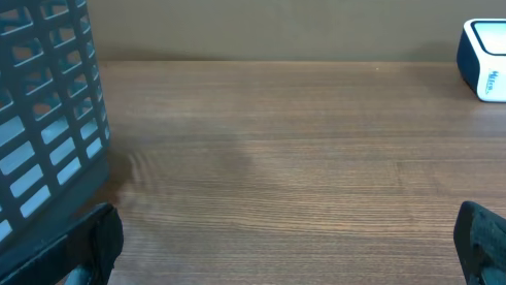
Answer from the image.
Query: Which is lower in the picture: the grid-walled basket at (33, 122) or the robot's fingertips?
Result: The robot's fingertips.
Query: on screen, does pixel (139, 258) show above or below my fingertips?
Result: Below.
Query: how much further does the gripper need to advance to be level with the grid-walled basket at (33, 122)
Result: 5.7 inches.
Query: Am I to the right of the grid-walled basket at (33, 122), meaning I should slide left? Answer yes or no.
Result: Yes.
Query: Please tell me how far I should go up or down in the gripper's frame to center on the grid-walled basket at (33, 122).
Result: Down by 2.0 inches.
